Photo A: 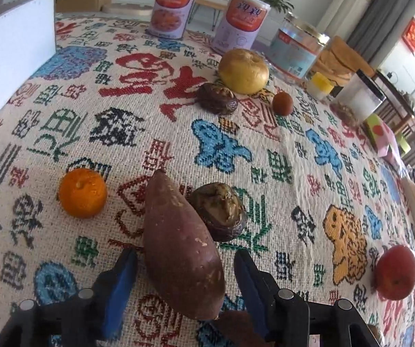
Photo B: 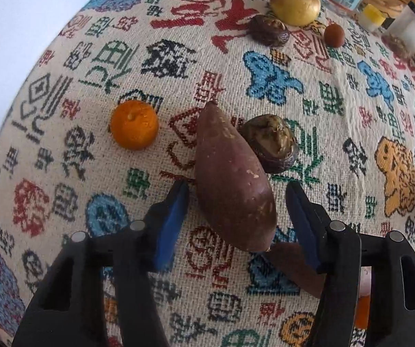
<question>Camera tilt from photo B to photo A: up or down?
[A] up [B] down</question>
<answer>A</answer>
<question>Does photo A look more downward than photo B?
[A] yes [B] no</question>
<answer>B</answer>
